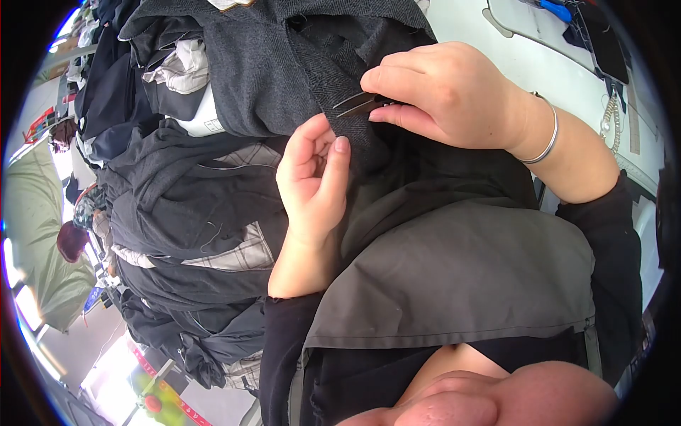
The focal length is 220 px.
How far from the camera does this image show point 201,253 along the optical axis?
12.76 inches

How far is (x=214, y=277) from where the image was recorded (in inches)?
13.80

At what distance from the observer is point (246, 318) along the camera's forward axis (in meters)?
0.387

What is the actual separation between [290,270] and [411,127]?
8.53 inches

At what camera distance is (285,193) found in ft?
0.601

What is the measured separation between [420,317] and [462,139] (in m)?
0.145

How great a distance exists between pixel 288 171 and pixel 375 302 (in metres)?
0.130

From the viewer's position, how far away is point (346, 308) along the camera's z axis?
172 millimetres

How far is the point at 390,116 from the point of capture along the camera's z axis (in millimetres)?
151

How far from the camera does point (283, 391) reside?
15.7 cm

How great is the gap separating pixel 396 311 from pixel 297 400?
13.0cm

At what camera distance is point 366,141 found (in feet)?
0.569

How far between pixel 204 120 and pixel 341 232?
338 millimetres

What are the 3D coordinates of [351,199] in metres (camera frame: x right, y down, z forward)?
(0.024, -0.036, 0.416)

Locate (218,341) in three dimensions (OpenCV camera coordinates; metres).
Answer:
(-0.266, 0.270, 0.370)

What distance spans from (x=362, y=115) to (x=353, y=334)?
17.3cm

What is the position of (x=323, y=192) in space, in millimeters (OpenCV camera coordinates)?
(-13, -21, 178)

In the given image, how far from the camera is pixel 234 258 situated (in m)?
0.373
